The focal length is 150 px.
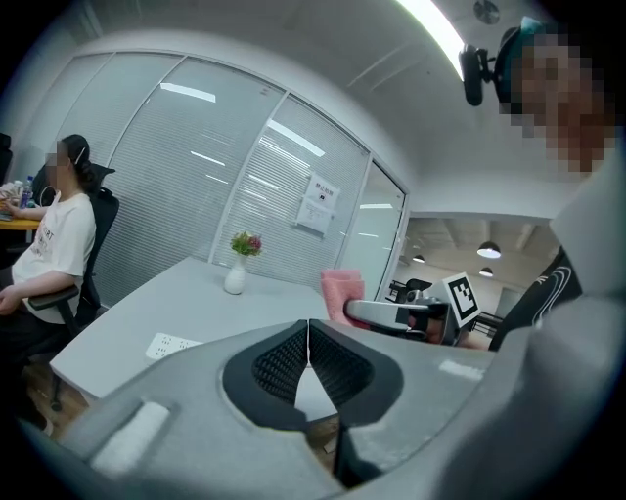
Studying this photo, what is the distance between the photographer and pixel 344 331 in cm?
8.6

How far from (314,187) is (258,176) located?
50.6 cm

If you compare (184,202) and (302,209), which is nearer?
(184,202)

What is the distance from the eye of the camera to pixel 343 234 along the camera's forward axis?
5.057 ft

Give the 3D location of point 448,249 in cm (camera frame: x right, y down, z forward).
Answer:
(396.5, 5.9, 339.0)

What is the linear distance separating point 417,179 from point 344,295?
3.016 meters

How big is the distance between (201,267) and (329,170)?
1379 millimetres

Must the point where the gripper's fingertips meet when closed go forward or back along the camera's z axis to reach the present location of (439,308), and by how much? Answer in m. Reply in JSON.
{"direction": "forward", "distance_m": 0.031}

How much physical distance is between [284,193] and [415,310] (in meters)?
1.222

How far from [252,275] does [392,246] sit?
6.365 ft

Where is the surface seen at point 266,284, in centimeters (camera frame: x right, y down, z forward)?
(-31.9, 26.2, 99.5)

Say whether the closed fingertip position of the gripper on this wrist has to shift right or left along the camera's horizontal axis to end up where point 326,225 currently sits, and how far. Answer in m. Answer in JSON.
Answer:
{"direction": "right", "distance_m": 0.130}

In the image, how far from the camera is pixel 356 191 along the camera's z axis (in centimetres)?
156.4

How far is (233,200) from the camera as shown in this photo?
3.317 ft

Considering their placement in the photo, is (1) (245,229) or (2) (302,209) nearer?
(1) (245,229)

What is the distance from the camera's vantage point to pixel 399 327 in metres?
0.142

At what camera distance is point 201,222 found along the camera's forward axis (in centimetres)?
92.3

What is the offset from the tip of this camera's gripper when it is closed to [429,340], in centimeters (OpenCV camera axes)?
(13.9, 6.3, 2.7)

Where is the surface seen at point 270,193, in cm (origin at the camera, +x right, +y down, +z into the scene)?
(-33.7, -43.8, 113.8)

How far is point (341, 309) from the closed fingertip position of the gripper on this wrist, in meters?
0.078

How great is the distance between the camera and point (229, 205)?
3.244 ft

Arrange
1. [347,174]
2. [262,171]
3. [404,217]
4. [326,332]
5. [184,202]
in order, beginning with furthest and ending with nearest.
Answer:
[404,217] > [347,174] > [262,171] > [184,202] > [326,332]

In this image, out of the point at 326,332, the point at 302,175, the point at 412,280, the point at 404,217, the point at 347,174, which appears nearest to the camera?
the point at 326,332

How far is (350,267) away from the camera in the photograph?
168.7 centimetres

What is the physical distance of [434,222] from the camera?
328.8 centimetres

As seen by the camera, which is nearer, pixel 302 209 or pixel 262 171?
pixel 262 171

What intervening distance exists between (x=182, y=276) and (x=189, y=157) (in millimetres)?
891
